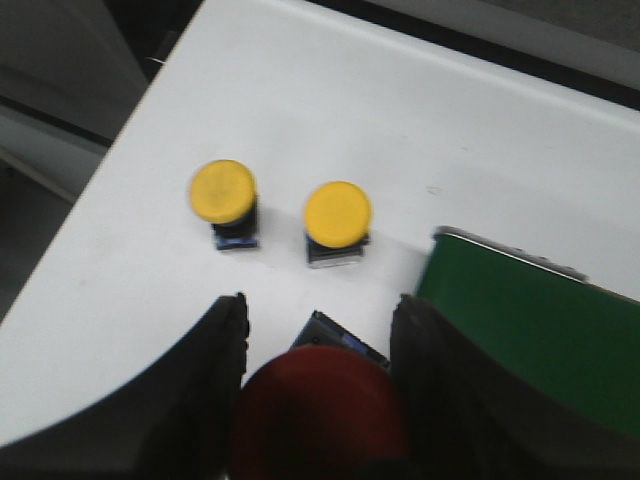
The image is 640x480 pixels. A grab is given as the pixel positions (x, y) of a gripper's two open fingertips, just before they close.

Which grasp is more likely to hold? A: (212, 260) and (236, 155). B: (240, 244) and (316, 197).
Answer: A

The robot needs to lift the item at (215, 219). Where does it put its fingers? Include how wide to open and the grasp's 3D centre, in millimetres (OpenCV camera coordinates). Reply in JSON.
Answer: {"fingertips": [[186, 231], [275, 185]], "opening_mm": 61, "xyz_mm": [-55, -6, 300]}

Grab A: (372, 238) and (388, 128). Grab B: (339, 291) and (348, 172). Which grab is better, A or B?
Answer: B

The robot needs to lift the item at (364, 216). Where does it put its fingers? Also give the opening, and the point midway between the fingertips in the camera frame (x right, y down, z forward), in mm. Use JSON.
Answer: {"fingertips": [[288, 224], [385, 232]], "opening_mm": 59, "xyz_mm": [10, 7, 296]}

